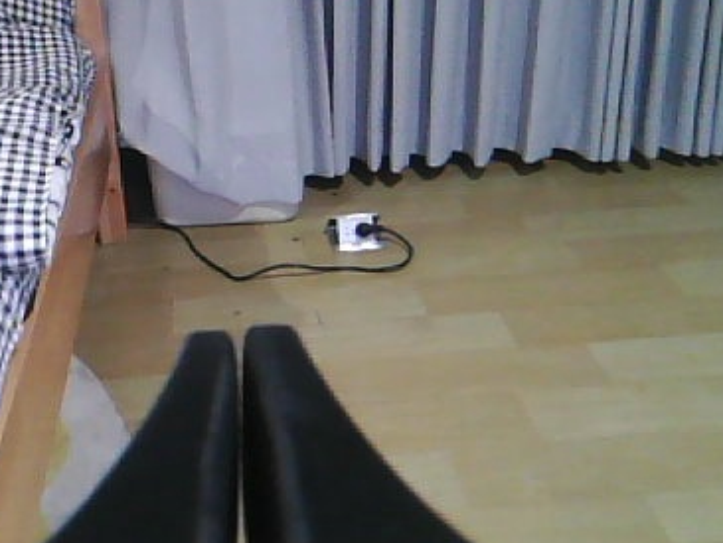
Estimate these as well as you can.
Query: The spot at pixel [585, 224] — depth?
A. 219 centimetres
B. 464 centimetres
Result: A.
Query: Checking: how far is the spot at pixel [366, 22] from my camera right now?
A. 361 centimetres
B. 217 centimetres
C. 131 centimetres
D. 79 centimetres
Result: B.
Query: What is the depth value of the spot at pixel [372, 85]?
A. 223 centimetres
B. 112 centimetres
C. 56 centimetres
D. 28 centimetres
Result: A.
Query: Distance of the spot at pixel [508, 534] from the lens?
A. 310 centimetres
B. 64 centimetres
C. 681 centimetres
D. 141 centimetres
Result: D.
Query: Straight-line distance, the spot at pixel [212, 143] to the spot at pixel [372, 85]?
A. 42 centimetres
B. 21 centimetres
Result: A.
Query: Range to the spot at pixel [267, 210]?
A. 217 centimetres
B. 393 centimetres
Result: A.
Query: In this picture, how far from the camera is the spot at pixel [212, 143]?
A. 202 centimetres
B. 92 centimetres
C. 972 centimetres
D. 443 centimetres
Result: A.
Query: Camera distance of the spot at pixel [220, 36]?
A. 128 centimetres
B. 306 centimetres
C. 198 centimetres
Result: C.
